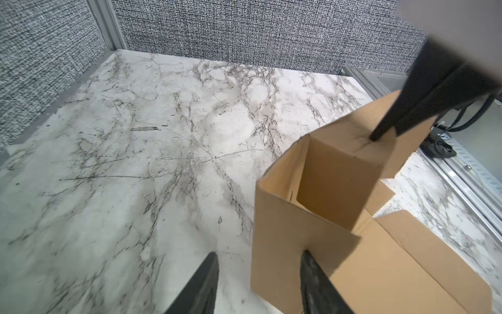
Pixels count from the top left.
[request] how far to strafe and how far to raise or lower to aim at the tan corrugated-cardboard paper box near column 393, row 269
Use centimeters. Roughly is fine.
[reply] 17cm to the right, then 12cm down
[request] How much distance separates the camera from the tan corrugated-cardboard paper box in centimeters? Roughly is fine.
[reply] 21cm
